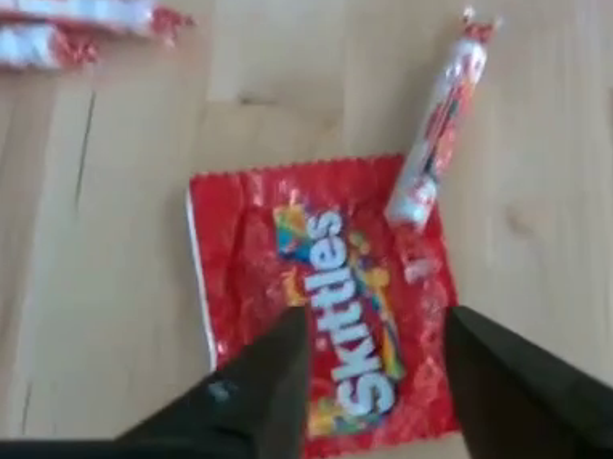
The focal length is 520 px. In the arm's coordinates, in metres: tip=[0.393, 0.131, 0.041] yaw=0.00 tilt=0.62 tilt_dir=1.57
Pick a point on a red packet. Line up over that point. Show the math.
Red packet: pixel (299, 246)
Where the gripper would land: (378, 347)
Gap right in the picture ≈ -0.023 m
Gap up in the picture ≈ 0.028 m
Picture right, in the arm's axes = (cos(yaw), sin(yaw)) = (cos(0.00), sin(0.00)) = (1.000, 0.000)
Picture up, in the arm's axes = (-sin(yaw), cos(yaw)) = (0.000, 1.000)
Move = gap right × picture right + gap up × picture up = -0.023 × (1.000, 0.000) + 0.028 × (0.000, 1.000) = (-0.023, 0.028) m
Target = tip + move = (0.393, 0.131) + (-0.023, 0.028) = (0.370, 0.159) m
Distance to move = √((-0.023)² + 0.028²) = 0.036 m
Already lined up (within 0.02 m)? 0.036 ≥ 0.02, so no
